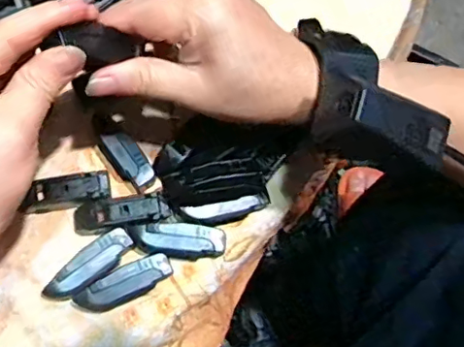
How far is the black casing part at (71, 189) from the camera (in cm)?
33.5
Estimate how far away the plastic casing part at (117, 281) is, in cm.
31.6
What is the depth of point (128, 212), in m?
0.325
